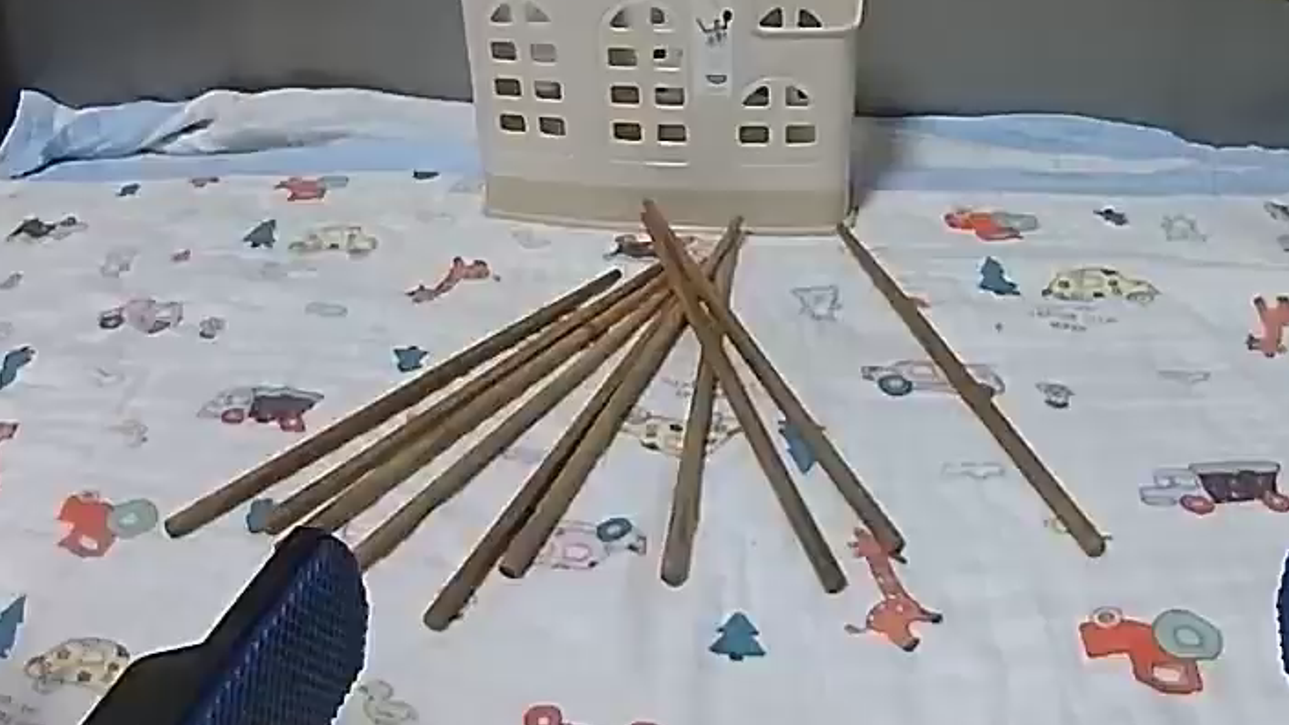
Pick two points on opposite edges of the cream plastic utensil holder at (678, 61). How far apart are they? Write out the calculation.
Actual size: about 18.9 cm
Edges: (472, 68), (852, 78)
Apparent size = sqrt((852 - 472)^2 + (78 - 68)^2) = 380 px
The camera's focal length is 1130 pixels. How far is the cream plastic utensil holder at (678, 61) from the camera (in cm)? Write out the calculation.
Distance = focal length * actual size / apparent size = 1130 * 18.9 / 380 = 56.2 cm
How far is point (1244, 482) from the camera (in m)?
0.394
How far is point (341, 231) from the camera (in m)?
0.559
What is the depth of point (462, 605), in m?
0.340
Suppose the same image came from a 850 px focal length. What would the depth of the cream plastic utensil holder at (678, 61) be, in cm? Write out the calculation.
Distance = focal length * actual size / apparent size = 850 * 18.9 / 380 = 42.3 cm
